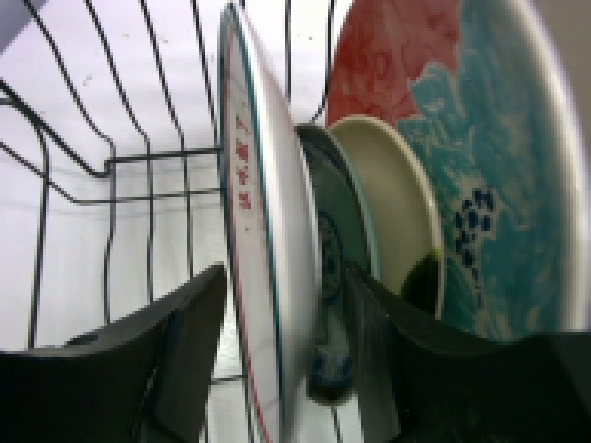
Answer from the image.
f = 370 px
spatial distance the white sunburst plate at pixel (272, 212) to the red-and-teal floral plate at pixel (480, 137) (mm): 79
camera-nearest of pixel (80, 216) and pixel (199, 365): pixel (199, 365)
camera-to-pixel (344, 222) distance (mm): 166
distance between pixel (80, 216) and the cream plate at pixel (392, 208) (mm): 239
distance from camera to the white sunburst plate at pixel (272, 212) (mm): 89
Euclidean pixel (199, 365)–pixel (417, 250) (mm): 98
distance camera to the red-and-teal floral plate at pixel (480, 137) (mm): 122
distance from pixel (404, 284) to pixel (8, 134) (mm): 337
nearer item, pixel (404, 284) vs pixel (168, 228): pixel (404, 284)
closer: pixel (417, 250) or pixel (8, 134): pixel (417, 250)
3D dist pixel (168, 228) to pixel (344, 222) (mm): 165
